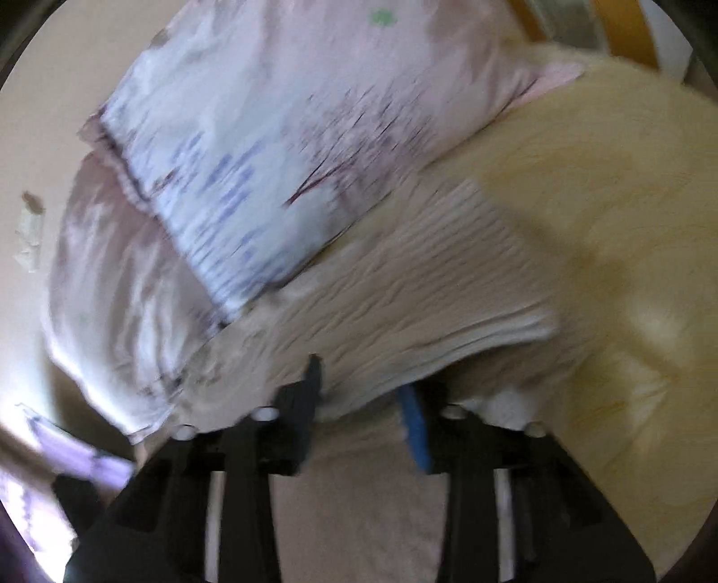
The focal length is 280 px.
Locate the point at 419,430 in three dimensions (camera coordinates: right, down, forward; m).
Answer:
(0.018, 0.042, 0.074)

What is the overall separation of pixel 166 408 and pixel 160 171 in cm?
38.6

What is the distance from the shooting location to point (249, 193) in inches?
8.22

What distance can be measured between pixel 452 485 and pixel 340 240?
0.207 meters

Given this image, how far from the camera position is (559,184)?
0.122 metres

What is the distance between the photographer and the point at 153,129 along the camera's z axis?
19.0 centimetres

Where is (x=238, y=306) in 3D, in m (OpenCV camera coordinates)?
(-0.128, 0.017, 0.275)

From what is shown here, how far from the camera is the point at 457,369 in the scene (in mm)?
103

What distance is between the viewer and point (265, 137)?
0.184 m

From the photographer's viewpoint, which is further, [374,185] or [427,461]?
[374,185]

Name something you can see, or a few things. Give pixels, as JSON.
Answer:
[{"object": "sleeve", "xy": [426, 296]}, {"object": "pale yellow bed sheet", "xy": [606, 202]}]

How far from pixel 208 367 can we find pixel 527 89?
48.0cm

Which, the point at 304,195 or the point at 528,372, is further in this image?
the point at 304,195

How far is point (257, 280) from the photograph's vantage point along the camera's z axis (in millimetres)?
253

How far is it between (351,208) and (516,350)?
0.584 feet

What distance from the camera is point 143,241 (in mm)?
265

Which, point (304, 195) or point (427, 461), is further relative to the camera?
point (304, 195)

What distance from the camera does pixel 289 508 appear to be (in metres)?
0.133
